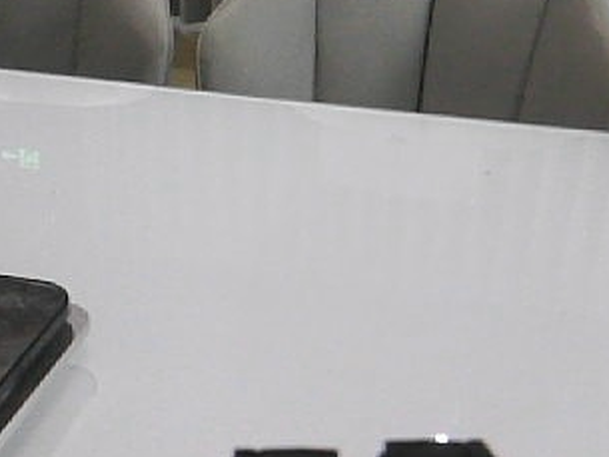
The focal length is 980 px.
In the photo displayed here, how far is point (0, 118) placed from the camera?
79.9 cm

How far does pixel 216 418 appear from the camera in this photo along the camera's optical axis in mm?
442

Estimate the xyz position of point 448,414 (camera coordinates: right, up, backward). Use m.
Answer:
(0.067, -0.087, -0.456)

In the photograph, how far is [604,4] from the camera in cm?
102.7

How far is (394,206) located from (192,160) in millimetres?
161

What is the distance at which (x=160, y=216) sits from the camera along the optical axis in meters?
0.640

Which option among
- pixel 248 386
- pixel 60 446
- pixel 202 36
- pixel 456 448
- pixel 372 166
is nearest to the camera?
pixel 456 448

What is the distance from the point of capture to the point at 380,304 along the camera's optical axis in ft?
1.800

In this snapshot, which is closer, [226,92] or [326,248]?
[326,248]

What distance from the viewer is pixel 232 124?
0.820 meters

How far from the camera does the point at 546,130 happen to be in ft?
2.778

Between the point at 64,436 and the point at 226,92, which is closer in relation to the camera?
the point at 64,436

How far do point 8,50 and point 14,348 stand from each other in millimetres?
868

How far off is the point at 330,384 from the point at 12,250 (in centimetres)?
22.3

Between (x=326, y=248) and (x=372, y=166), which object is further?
(x=372, y=166)

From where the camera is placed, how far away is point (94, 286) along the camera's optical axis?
0.550 m

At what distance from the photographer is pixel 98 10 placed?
1123 millimetres

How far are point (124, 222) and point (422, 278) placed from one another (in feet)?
0.637

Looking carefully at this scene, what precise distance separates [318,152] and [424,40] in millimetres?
438

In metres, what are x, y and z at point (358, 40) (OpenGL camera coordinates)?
(0.063, 0.218, -1.146)

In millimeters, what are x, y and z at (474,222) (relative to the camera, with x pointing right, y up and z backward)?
(115, 4, -660)

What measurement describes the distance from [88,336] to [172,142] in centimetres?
29.7

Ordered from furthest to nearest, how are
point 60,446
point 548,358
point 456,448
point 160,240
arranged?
point 160,240
point 548,358
point 60,446
point 456,448
